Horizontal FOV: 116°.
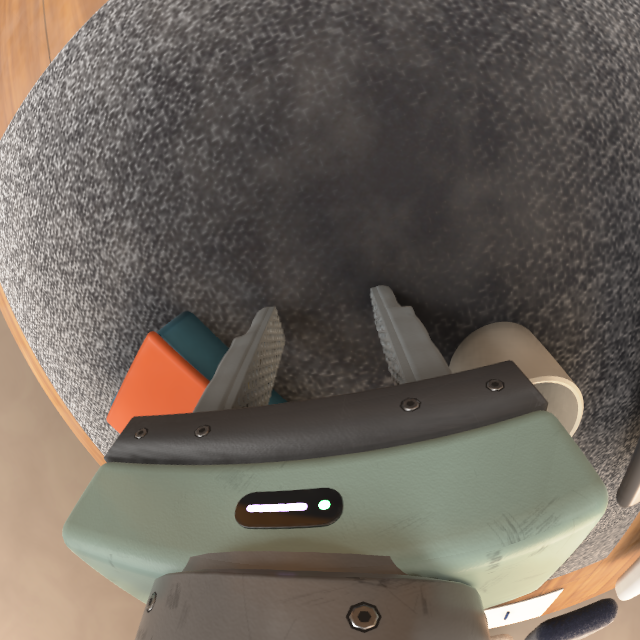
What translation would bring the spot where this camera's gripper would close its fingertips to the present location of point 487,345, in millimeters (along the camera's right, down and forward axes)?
(89, 17, -27)

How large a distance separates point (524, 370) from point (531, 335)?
0.155 ft

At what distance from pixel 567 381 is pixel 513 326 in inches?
2.23

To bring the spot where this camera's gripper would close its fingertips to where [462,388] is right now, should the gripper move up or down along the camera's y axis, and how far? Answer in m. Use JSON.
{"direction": "down", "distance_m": 0.018}

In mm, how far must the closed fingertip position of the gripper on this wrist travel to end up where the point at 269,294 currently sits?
38

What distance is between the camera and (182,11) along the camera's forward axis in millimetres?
119

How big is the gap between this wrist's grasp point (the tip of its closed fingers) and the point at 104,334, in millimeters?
206

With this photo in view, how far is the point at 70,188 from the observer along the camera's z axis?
185mm

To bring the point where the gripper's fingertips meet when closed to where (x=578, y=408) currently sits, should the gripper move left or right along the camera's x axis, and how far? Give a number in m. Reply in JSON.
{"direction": "right", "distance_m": 0.129}

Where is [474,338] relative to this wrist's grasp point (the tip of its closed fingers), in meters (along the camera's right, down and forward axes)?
(0.089, 0.014, -0.012)

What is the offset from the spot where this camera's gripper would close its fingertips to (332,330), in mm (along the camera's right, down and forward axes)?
(4, 9, 11)

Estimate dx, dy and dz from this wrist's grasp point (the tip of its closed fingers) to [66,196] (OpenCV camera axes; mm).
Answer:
(-214, -99, 3)

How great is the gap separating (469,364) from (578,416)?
7.1 cm

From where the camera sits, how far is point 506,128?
127 mm

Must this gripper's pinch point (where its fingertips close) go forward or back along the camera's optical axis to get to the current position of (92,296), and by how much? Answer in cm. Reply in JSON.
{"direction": "forward", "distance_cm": 3.9}

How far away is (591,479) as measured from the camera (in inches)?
1.32

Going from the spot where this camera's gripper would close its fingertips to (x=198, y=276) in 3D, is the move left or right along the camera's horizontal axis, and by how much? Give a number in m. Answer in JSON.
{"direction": "left", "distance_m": 0.084}

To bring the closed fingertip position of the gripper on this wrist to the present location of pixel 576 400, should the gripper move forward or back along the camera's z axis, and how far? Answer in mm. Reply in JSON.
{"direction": "back", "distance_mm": 66}

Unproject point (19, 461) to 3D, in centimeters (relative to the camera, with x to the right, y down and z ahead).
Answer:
(-131.4, 61.9, 83.1)

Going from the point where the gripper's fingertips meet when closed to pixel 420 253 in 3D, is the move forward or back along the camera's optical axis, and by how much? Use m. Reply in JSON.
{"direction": "back", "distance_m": 0.019}
